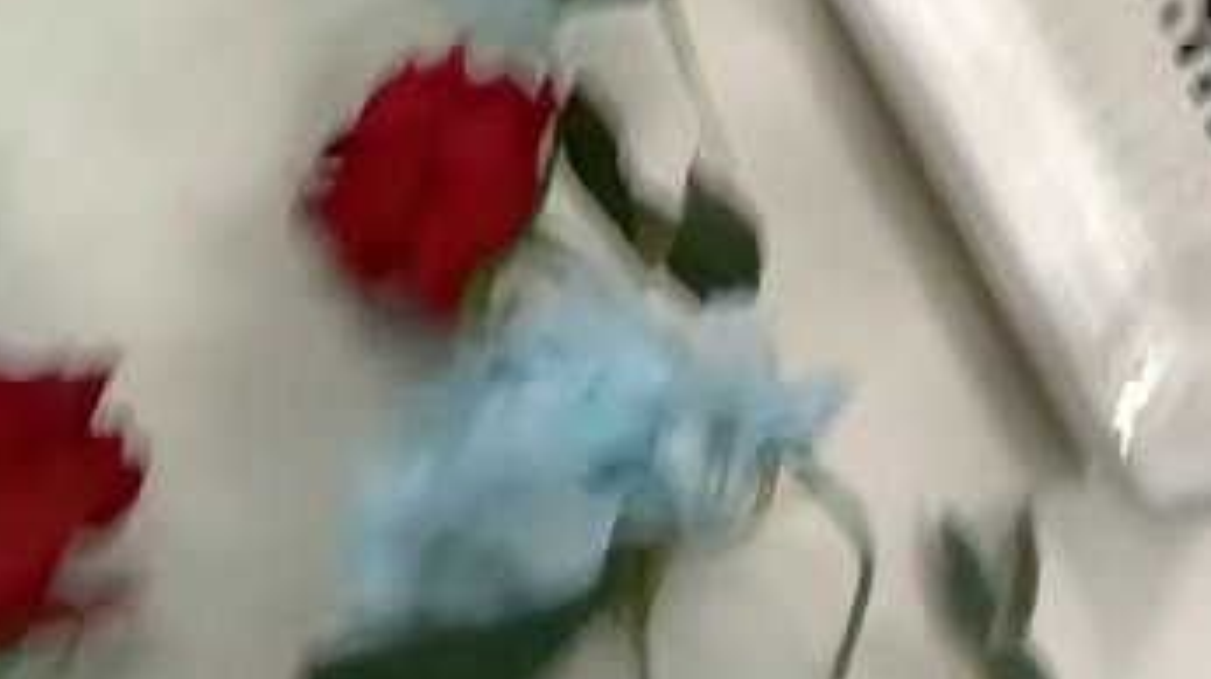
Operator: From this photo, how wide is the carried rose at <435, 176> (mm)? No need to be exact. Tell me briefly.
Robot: My estimate is 76 millimetres.
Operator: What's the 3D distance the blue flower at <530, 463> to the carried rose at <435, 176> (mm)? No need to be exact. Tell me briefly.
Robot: Around 86 millimetres.
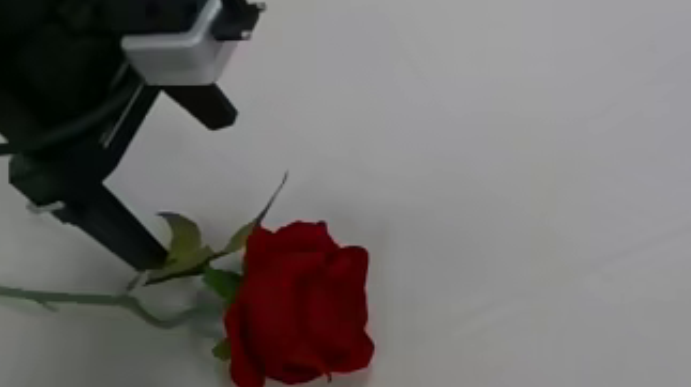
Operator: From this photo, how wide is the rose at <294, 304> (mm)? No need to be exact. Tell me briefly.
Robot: My estimate is 71 millimetres.
